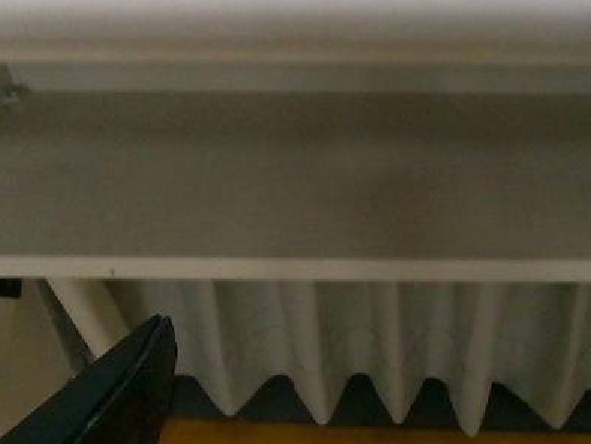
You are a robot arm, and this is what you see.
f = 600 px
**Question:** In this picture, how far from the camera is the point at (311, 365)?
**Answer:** 0.825 m

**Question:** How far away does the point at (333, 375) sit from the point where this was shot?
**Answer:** 0.848 m

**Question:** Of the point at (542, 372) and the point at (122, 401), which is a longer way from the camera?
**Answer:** the point at (542, 372)

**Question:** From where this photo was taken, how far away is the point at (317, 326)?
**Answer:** 0.802 m

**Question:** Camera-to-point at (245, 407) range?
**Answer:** 0.895 m

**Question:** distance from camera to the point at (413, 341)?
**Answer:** 0.812 m

